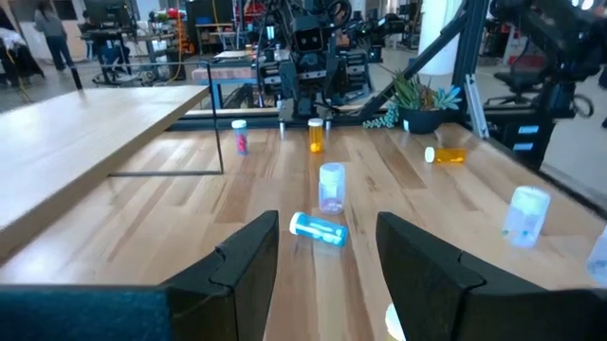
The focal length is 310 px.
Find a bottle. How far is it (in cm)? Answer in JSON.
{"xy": [439, 155], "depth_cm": 53.8}
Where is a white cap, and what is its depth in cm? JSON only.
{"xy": [239, 123], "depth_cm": 57.6}
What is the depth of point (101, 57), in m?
4.144
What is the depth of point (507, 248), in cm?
33.7
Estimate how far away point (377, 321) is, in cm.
26.0
